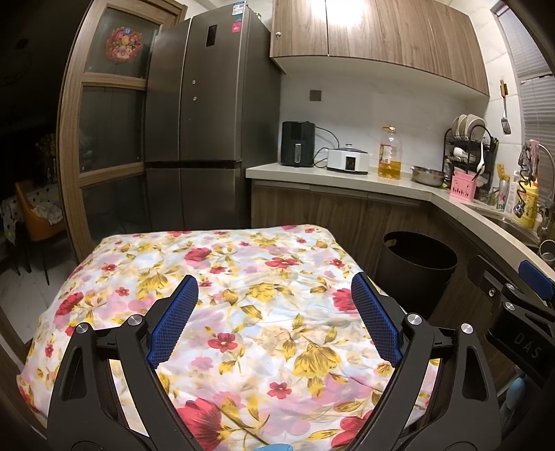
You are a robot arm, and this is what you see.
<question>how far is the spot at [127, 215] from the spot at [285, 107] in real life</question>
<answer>approximately 139.5 cm</answer>
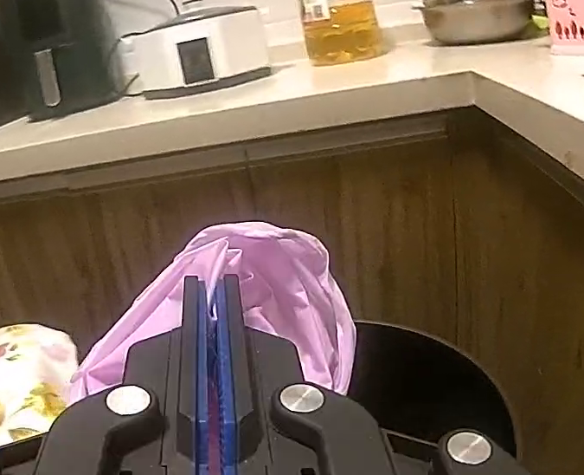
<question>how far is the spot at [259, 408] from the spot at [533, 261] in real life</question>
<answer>approximately 60.9 cm</answer>
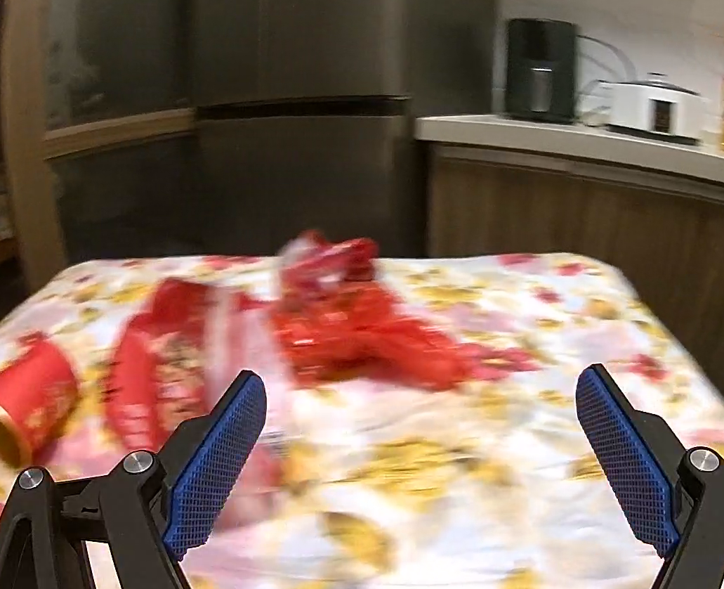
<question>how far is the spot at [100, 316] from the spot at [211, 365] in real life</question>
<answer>approximately 22.2 cm</answer>
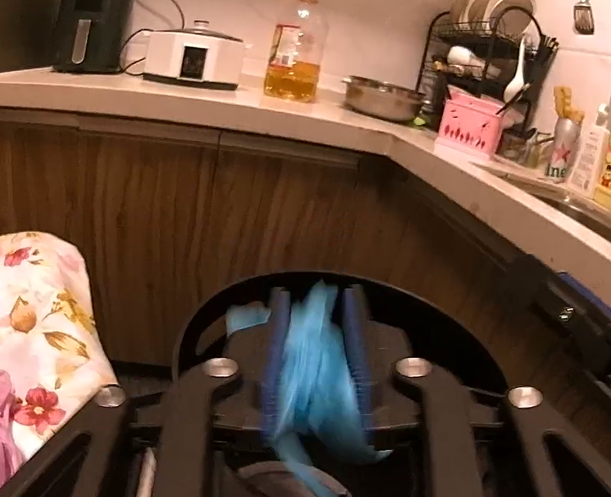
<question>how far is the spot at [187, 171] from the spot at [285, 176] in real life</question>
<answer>approximately 19.6 cm</answer>
